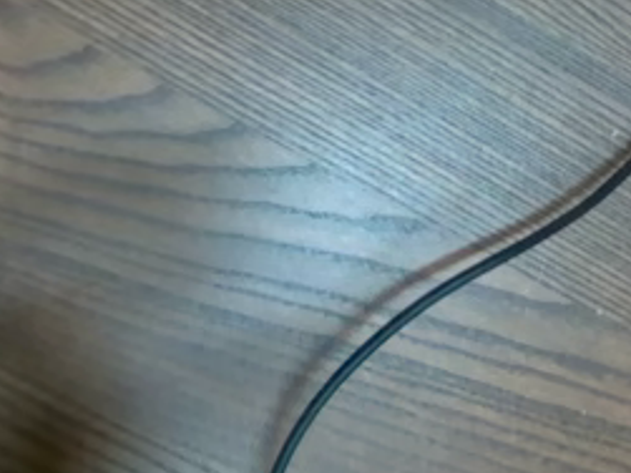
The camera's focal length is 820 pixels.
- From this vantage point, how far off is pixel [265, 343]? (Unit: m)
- about 0.32m
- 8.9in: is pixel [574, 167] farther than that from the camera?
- yes
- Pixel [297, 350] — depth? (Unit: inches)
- about 13in
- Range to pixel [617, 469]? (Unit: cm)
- about 34cm
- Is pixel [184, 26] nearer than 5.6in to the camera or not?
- no
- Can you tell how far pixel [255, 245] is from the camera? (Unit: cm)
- about 32cm
